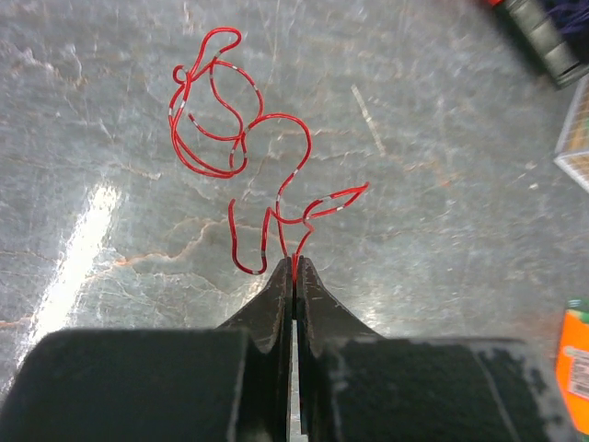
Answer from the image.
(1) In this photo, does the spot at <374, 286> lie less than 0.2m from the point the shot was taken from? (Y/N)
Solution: N
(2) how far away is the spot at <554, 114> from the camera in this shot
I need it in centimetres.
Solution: 42.7
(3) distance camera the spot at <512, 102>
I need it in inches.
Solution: 15.8
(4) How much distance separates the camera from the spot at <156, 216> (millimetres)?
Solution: 265
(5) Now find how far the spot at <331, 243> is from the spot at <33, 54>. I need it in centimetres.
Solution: 25.5
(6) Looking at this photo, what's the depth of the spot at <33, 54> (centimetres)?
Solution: 23.5
